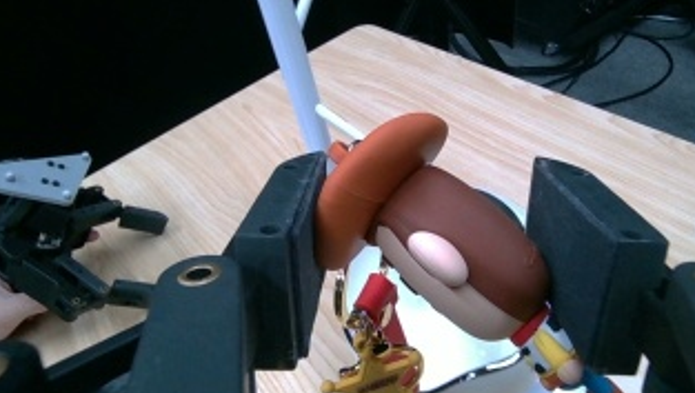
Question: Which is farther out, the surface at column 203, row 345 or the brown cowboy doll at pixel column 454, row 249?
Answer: The brown cowboy doll at pixel column 454, row 249

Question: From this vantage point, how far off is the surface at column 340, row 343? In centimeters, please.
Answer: Around 36.1 cm

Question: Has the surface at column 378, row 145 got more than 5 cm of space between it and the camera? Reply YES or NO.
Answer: YES

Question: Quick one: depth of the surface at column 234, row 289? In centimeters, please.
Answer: Around 6.8 cm

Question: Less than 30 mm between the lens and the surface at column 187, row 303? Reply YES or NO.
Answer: NO

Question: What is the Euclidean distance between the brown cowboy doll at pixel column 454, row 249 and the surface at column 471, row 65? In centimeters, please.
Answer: Around 53.0 cm

